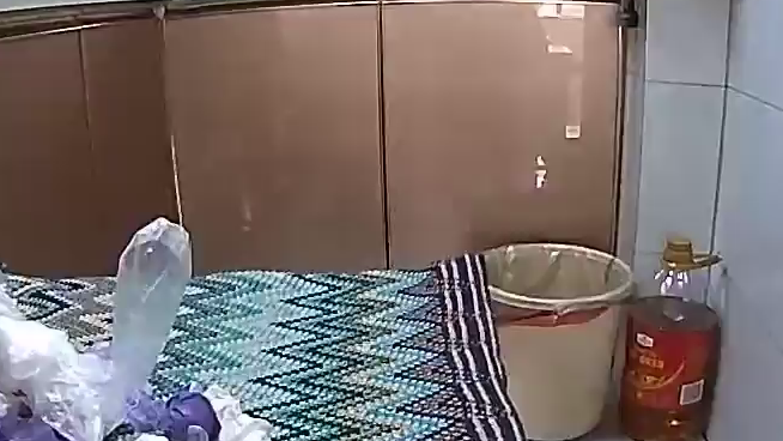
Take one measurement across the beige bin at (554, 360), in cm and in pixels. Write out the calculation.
Physical size ≈ 34.5 cm
Edges: (554, 244), (585, 433)
Size in pixels = √((585 − 554)² + (433 − 244)²) = 192 px
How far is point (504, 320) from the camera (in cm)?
116.1
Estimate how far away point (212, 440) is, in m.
0.38
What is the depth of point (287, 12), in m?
1.30
